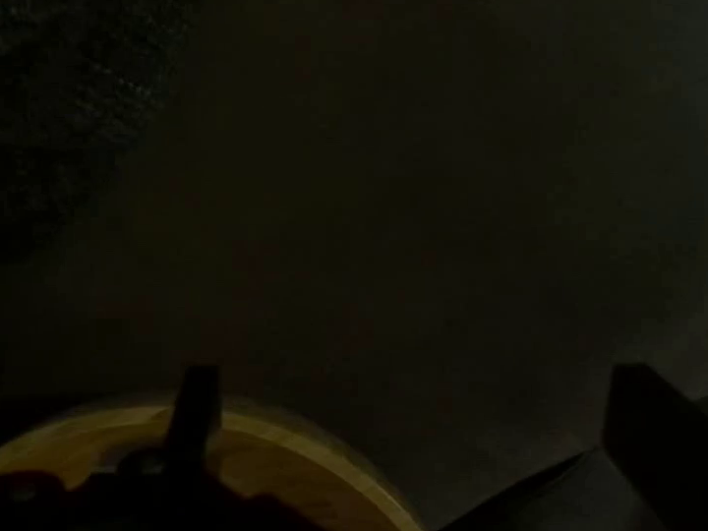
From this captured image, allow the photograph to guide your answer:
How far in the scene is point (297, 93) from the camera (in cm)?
37.4

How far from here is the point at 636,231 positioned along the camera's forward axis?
46.0 cm

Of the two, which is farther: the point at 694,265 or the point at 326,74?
the point at 694,265

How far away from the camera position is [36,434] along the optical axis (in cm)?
29.7

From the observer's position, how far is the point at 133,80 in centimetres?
30.6

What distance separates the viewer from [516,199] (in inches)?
16.78

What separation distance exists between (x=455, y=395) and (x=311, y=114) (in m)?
0.188

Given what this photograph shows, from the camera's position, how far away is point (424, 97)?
396 millimetres

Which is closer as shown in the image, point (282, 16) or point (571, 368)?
point (282, 16)

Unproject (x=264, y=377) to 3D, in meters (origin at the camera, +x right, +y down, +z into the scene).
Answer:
(-0.050, 0.062, 0.393)

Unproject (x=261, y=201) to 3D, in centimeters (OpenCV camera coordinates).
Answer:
(-4.9, -3.4, 37.5)

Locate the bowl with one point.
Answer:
(289, 476)

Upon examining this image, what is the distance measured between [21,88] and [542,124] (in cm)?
27.8

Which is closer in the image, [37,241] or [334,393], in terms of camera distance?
[37,241]

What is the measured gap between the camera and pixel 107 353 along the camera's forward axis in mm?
360

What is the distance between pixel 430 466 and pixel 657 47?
278 mm

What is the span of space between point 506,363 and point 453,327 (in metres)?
0.045

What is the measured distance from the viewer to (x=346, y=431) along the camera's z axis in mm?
418
